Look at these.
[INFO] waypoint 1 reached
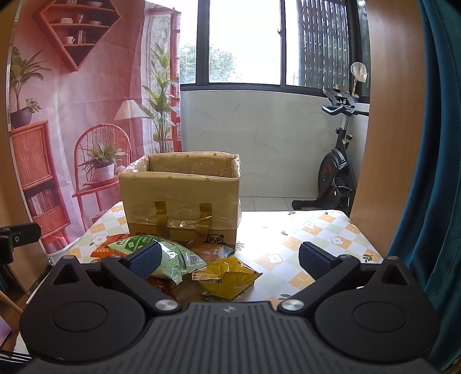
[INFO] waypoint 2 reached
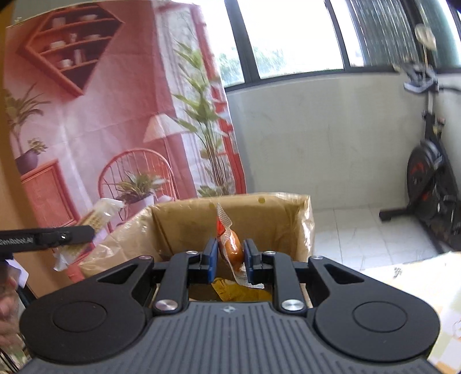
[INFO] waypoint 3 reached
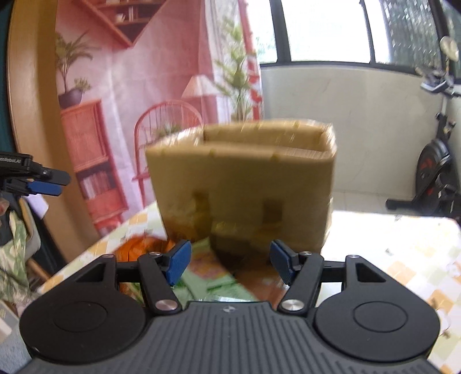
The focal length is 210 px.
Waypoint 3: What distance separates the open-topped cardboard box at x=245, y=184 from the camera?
28.1 centimeters

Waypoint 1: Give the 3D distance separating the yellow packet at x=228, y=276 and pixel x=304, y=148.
172.1 centimeters

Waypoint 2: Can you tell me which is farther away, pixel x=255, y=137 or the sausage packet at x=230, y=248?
pixel x=255, y=137

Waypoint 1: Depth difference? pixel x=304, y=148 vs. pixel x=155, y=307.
179.6 centimeters

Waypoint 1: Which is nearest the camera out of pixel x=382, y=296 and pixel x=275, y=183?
pixel x=382, y=296

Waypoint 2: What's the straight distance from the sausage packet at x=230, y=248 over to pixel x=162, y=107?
106.8 centimeters

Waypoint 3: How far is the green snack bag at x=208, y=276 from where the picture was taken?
24.4 centimeters

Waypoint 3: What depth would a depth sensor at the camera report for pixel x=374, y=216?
45.2 centimeters

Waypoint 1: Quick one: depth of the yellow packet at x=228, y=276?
36.6 centimeters

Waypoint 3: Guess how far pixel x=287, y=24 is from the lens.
133.8 centimeters

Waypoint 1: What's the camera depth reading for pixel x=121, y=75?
105.1 centimeters

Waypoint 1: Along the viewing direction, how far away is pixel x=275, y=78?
177.5 centimeters

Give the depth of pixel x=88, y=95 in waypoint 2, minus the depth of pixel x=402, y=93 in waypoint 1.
34.1 centimeters

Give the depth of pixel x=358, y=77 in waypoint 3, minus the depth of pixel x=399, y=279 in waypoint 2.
86.6 centimeters

